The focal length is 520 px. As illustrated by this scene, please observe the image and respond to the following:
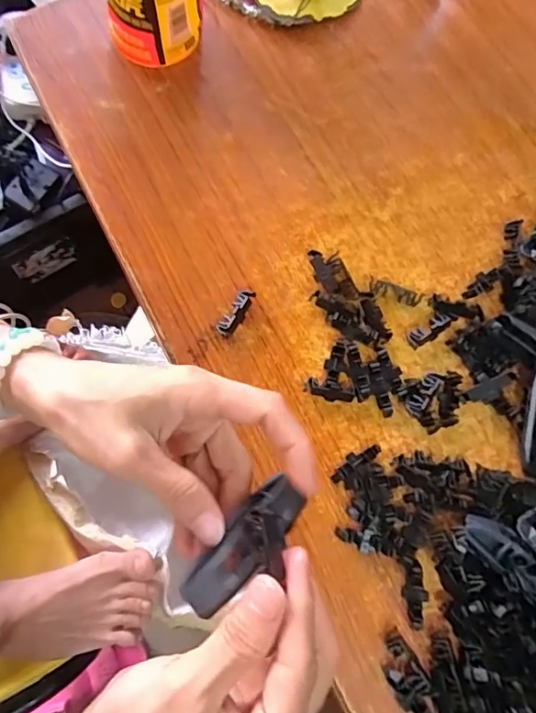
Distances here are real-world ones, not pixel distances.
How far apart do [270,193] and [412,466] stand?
0.203m

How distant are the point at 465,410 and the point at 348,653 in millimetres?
161

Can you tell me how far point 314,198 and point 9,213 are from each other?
0.474m

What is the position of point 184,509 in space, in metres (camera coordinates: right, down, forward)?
(-0.039, 0.067, 0.234)

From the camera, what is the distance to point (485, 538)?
0.330 m

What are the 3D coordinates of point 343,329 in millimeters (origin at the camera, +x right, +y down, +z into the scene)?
(46, -19, 356)

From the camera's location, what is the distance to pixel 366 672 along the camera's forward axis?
12.50 inches

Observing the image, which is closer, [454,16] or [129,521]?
[454,16]

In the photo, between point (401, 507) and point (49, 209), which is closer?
point (401, 507)

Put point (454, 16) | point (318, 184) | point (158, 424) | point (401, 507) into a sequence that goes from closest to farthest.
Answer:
point (158, 424)
point (401, 507)
point (318, 184)
point (454, 16)

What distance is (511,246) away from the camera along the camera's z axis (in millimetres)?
386

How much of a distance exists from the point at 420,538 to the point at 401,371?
0.328 ft

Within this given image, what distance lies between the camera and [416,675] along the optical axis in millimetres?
317

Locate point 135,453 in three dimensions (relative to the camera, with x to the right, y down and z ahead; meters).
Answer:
(-0.059, 0.041, 0.220)

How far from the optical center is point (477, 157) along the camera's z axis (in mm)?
405

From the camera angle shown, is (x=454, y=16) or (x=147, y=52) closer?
(x=147, y=52)

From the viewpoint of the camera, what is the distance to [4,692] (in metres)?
0.442

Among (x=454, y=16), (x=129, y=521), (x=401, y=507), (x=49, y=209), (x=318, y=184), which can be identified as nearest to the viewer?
(x=401, y=507)

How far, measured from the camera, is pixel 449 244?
385 mm

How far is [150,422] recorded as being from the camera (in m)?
0.229

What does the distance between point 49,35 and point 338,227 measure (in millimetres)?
272

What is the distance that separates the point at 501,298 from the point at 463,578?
180 mm

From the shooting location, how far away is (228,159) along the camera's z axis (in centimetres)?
37.3
